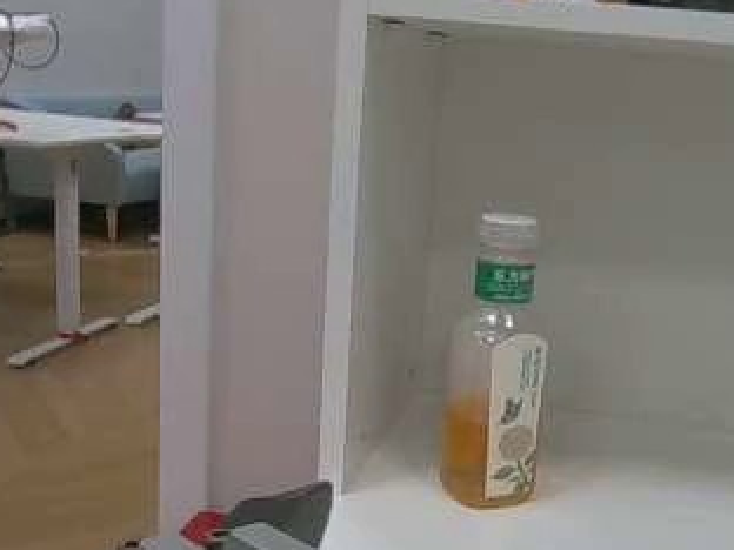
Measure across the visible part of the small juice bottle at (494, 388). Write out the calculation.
Physical size ≈ 20.4 cm
Edges: (483, 507), (511, 215)
Size in the image = √((511 - 483)² + (507 - 215)²) = 293 px
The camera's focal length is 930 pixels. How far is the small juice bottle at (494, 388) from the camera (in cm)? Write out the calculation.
Depth = focal length · physical size / size in the image = 930 · 20.4 / 293 = 64.8 cm
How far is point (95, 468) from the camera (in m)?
2.373
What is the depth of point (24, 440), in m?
2.498
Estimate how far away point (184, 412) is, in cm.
92.9
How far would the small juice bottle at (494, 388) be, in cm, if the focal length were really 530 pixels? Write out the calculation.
Depth = focal length · physical size / size in the image = 530 · 20.4 / 293 = 36.9 cm
